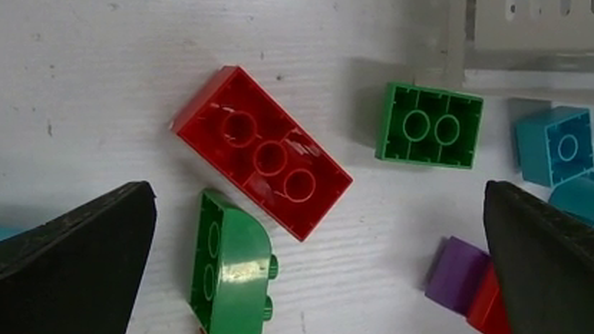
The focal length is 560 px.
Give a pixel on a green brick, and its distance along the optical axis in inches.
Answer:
column 234, row 267, 7.6 in
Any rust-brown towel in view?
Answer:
Nope
